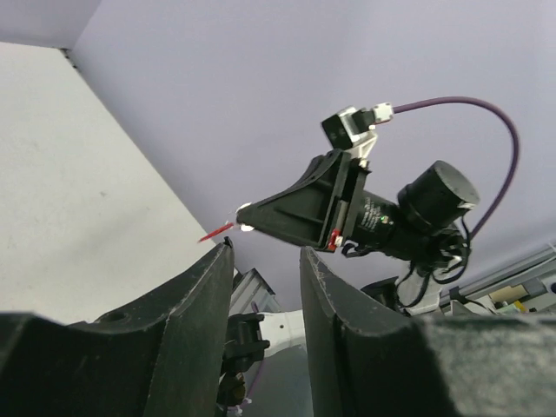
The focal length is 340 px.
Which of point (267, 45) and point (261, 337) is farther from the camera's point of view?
point (267, 45)

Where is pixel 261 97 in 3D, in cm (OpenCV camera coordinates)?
(-3.2, -25.5, 75.9)

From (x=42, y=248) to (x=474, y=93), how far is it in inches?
31.26

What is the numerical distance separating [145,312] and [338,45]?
0.72 metres

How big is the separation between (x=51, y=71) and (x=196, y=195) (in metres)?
0.42

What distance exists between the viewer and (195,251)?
2.607 feet

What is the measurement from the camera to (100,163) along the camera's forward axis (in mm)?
718

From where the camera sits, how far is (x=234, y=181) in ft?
2.76

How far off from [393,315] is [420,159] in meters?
0.68

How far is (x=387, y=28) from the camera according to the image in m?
0.64

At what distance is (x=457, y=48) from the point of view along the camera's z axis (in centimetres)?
61.8

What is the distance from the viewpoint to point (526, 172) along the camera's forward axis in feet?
2.09

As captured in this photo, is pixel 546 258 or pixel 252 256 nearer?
pixel 546 258

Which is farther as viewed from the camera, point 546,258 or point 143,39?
point 143,39

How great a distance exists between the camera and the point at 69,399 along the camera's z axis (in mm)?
42

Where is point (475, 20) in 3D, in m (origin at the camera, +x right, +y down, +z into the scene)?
(0.353, -0.340, 0.598)

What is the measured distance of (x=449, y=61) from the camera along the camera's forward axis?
2.059ft

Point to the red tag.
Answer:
[210, 235]
